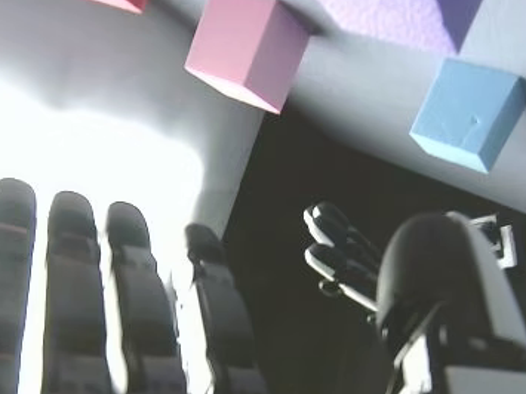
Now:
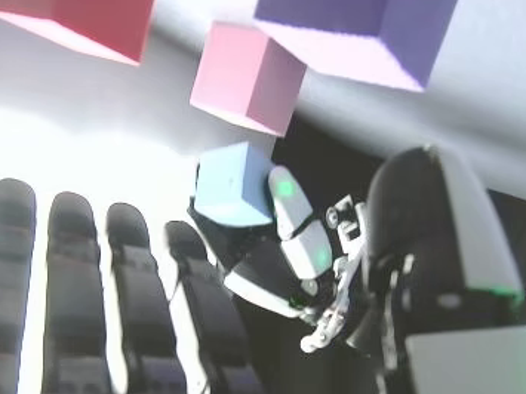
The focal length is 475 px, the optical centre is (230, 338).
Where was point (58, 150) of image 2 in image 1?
[39, 113]
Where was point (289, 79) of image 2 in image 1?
[291, 50]
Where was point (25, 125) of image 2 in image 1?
[6, 83]
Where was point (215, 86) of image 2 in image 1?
[213, 54]
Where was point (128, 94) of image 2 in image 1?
[116, 59]
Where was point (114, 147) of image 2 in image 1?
[99, 115]
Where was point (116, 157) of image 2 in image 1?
[100, 126]
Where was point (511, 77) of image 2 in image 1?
[521, 64]
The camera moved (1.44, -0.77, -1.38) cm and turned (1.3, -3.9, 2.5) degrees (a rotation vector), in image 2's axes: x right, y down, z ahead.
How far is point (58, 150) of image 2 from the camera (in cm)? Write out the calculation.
In image 1: (39, 113)
Lens distortion: too large to triangulate
Estimated depth ~ 49.0 cm
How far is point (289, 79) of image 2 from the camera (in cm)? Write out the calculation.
In image 1: (291, 50)
Lens distortion: too large to triangulate
Estimated depth ~ 39.1 cm
